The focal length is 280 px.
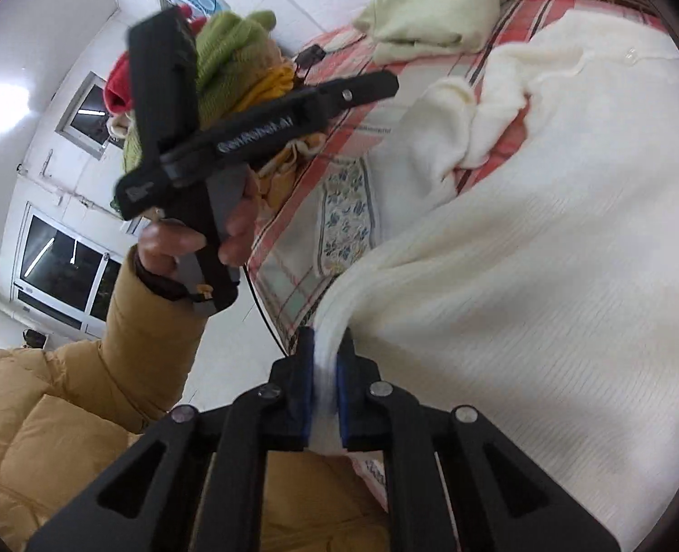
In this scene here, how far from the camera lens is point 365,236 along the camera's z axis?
0.740 feet

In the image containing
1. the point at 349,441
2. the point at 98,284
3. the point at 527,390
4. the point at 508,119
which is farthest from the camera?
the point at 98,284

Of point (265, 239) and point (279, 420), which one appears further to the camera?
point (265, 239)

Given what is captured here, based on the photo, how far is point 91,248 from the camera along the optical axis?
167.8 cm

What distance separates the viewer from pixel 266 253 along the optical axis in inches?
12.40

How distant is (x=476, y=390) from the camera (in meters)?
0.125

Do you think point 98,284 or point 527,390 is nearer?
point 527,390

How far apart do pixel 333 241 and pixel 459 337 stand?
149 millimetres

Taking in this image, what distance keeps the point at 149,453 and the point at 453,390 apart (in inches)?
5.33

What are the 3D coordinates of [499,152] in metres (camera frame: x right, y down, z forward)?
(0.122, -0.091, 0.170)

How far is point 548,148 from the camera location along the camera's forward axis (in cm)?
13.6

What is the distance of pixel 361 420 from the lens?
7.4cm

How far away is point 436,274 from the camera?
0.462 ft

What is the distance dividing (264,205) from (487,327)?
0.923 feet

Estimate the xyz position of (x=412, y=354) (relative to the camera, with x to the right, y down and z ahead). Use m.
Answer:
(0.038, 0.041, 0.138)

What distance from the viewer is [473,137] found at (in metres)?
0.169

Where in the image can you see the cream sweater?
[537, 234]

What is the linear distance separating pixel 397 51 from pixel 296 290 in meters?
0.319
